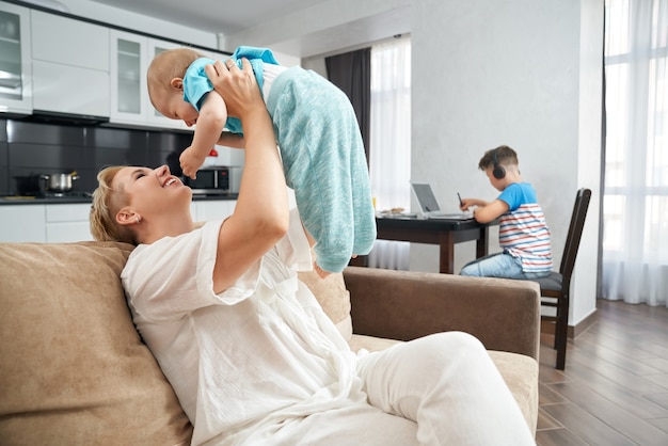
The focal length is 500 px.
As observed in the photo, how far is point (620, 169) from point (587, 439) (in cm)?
310

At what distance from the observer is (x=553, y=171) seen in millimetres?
3365

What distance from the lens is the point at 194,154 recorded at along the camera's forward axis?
3.02ft

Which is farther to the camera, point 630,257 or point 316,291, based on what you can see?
point 630,257

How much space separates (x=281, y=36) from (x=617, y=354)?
13.5 ft

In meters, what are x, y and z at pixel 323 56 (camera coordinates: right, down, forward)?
(-0.12, -1.97, 5.86)

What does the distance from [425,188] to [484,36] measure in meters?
1.25

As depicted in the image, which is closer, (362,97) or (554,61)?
(554,61)

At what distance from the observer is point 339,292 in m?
1.73

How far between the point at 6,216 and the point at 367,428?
3.42 m

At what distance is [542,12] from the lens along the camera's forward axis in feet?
11.0

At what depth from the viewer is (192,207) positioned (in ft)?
14.7

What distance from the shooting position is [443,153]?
3891 millimetres

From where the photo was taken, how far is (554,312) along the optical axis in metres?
3.35

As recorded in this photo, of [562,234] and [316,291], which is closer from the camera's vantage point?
[316,291]

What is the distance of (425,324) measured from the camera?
179 centimetres

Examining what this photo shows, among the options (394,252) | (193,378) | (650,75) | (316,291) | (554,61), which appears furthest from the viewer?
(394,252)

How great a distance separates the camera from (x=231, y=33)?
223 inches

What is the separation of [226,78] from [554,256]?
3052 mm

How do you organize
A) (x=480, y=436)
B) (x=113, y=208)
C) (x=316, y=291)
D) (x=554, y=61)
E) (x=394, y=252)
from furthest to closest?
(x=394, y=252)
(x=554, y=61)
(x=316, y=291)
(x=113, y=208)
(x=480, y=436)

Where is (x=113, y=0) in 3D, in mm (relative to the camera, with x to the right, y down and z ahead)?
(-2053, -2073, 4613)

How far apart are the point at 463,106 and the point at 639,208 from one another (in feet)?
5.92

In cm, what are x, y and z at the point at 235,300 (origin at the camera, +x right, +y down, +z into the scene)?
(-19, 15, 93)
